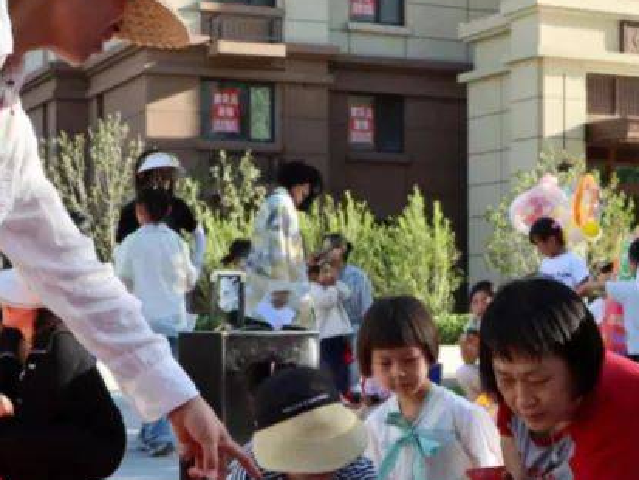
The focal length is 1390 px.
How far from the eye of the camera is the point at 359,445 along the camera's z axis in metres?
3.02

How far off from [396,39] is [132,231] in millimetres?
12836

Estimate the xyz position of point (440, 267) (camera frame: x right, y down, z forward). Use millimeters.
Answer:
(1487, 333, 17065)

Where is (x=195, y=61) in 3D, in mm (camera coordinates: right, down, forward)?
(-1602, -2318, 18569)

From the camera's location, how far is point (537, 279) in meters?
2.60

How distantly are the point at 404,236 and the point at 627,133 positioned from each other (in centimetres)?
315

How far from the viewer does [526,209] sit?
27.4 ft

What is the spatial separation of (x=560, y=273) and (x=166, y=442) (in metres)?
2.23

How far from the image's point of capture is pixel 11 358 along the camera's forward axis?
17.7ft

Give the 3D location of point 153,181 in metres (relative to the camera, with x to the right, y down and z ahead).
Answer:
(-0.82, -0.28, 7.05)

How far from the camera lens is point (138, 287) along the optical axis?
7.02m

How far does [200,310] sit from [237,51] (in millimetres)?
5019

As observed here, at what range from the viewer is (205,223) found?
16372 millimetres

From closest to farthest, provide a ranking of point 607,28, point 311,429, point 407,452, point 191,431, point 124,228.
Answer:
point 191,431, point 311,429, point 407,452, point 124,228, point 607,28

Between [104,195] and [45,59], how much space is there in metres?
2.92

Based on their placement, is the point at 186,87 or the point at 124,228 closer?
the point at 124,228

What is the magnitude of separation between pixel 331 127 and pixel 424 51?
177 cm

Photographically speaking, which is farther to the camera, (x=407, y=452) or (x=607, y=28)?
(x=607, y=28)

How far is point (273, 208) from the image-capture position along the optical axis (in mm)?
7824

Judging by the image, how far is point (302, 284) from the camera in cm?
777

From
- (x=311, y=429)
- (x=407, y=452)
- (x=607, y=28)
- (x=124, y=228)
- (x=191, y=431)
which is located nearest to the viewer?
(x=191, y=431)

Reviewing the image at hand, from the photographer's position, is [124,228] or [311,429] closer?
[311,429]

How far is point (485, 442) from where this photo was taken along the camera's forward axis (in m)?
3.55
